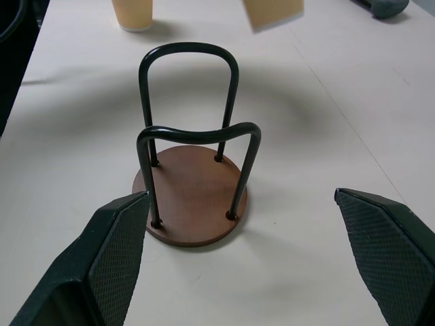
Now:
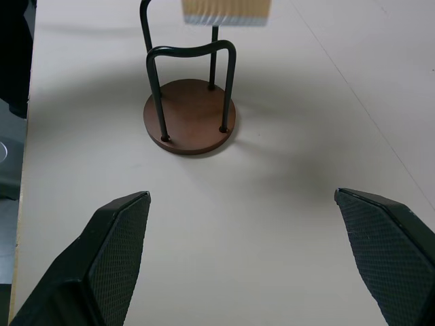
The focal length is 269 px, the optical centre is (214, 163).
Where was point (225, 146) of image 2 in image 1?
[232, 237]
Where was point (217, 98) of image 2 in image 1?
[226, 172]
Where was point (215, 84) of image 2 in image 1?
[224, 155]
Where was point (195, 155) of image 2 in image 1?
[193, 248]
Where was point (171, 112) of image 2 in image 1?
[166, 188]
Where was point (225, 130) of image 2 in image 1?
[233, 217]
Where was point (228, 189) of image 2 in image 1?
[234, 300]
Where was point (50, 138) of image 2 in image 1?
[11, 211]
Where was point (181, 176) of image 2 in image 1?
[173, 278]
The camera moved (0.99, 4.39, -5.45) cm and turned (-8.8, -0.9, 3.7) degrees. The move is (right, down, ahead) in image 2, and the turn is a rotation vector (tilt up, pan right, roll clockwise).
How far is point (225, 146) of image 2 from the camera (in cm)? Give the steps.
Match in image 1: (232, 237)
Lens distortion: small
Corrected for the turn = (232, 237) rotated by (8.8, 0.9, -3.7) degrees = (239, 193)
Disparity in y = 193 - 146 = 47 px
Pixels from centre = 193 - 163 = 30 px
Depth = (focal length × move down - pixels from centre × move ahead) / disparity = (269 × 4.39 - 30 × (-5.45)) / 47 = (1180.91 - (-163.5)) / 47 = 1344.41 / 47 = 28.6 cm
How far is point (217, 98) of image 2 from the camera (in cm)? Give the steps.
Match in image 1: (226, 172)
Lens distortion: small
Corrected for the turn = (226, 172) rotated by (8.8, 0.9, -3.7) degrees = (230, 130)
Disparity in y = 130 - 98 = 32 px
Pixels from centre = 130 - 163 = -33 px
Depth = (focal length × move down - pixels from centre × move ahead) / disparity = (269 × 4.39 - (-33) × (-5.45)) / 32 = (1180.91 - 179.85) / 32 = 1001.06 / 32 = 31.3 cm
